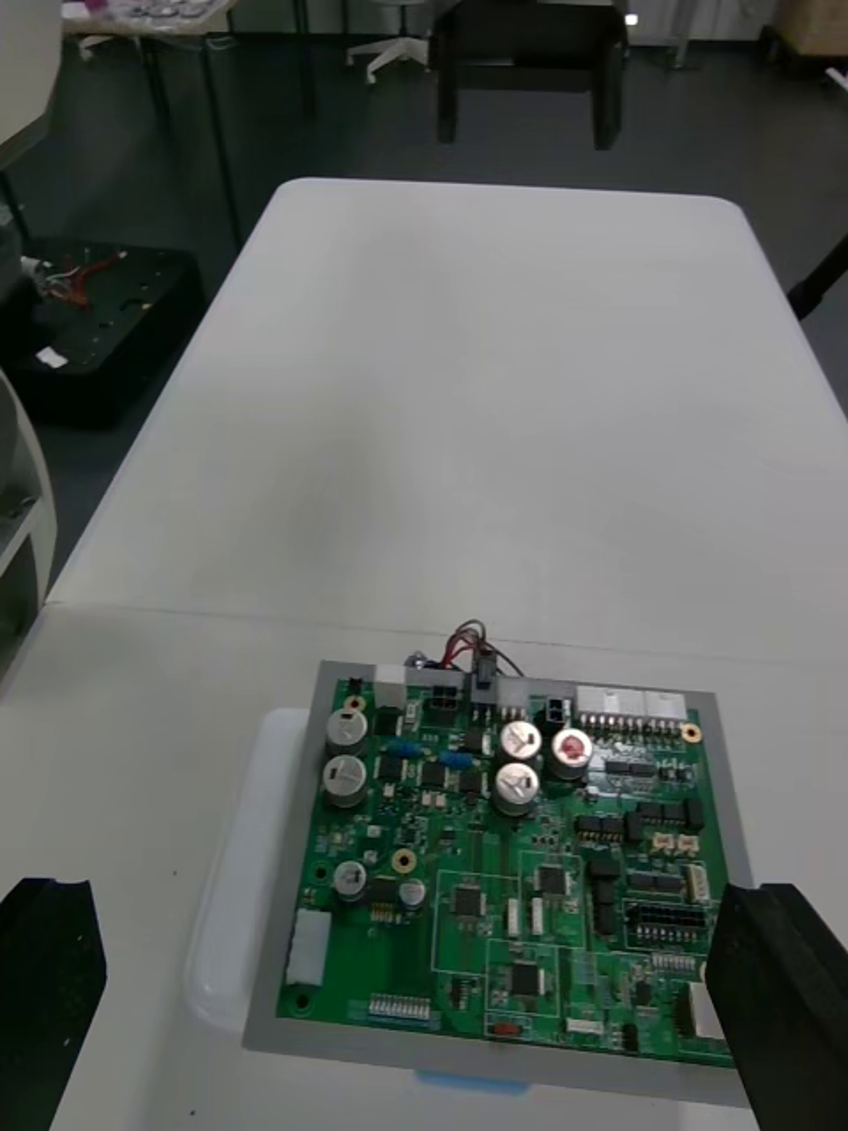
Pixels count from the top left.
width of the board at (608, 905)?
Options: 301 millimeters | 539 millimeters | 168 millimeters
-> 168 millimeters
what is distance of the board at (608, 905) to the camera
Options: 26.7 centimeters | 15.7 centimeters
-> 26.7 centimeters
